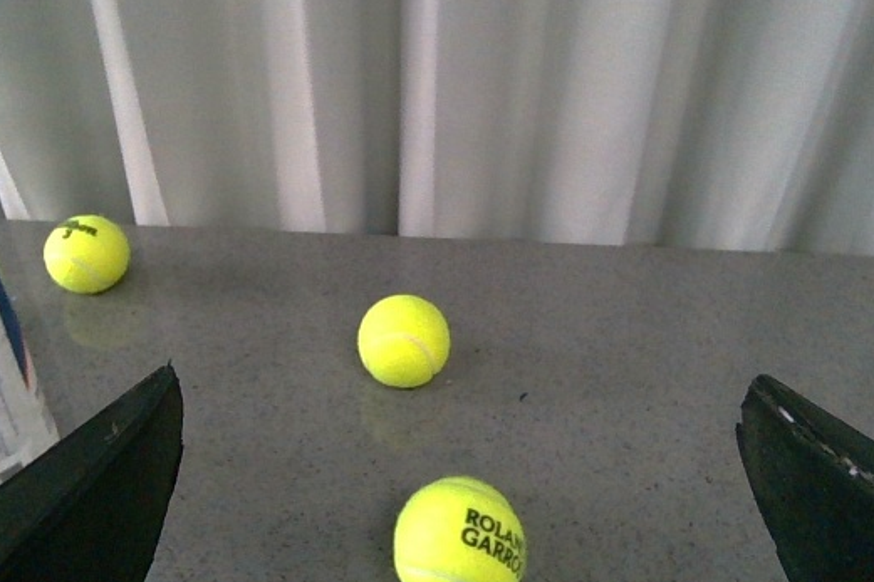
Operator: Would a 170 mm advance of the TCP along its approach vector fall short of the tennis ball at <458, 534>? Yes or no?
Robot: No.
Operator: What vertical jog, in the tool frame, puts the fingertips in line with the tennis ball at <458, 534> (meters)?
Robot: Down: 0.216 m.
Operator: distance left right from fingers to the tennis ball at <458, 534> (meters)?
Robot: Right: 0.023 m.
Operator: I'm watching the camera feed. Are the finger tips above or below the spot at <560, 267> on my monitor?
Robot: Below.
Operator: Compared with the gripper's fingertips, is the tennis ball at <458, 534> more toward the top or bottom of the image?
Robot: Bottom.
